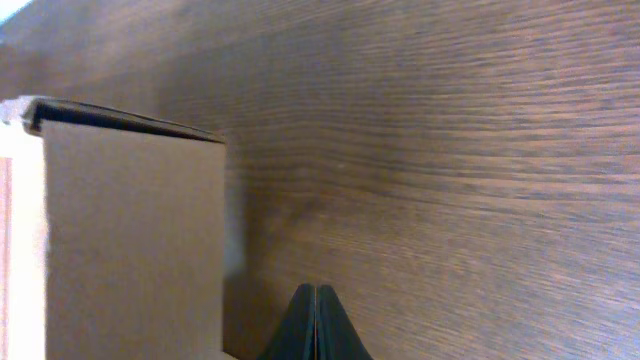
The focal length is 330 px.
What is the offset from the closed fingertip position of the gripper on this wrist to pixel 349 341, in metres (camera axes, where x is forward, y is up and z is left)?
(-0.033, 0.004, -0.006)

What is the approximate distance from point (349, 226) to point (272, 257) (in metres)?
0.061

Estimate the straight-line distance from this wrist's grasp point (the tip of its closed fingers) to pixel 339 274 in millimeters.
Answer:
90

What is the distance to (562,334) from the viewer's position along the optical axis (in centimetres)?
12.5

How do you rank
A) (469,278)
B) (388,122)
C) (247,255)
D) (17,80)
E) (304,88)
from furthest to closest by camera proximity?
1. (17,80)
2. (247,255)
3. (304,88)
4. (388,122)
5. (469,278)

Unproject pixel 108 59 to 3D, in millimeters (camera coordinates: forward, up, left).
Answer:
(348, 129, 226)

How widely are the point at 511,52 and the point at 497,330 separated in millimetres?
119

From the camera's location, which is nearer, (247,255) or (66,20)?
(247,255)

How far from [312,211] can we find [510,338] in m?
0.113

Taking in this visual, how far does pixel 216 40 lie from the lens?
24.7 centimetres

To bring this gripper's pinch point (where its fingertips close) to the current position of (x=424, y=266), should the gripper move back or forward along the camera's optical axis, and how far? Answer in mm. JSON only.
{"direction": "forward", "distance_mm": 61}

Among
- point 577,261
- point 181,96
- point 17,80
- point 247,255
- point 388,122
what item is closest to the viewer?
point 577,261

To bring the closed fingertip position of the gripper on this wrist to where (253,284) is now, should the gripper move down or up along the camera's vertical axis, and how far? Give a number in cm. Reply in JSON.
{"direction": "down", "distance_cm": 3.6}

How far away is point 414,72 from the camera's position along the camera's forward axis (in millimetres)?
161

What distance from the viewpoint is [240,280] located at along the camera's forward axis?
226 mm

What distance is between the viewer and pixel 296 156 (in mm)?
201

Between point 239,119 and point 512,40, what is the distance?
16.7cm

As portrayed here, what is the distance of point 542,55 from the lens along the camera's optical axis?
13.1 centimetres

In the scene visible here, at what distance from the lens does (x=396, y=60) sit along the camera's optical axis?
16.6cm

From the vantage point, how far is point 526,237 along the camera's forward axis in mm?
133

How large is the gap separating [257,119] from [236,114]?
2.2 centimetres

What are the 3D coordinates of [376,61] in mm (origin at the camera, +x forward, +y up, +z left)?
(172, 62, -32)

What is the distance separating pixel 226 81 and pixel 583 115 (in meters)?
0.211

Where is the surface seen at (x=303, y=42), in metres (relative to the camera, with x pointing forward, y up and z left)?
(0.200, 0.084, 0.008)

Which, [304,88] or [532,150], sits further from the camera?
[304,88]

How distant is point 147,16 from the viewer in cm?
30.5

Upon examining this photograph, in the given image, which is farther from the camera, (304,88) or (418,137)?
(304,88)
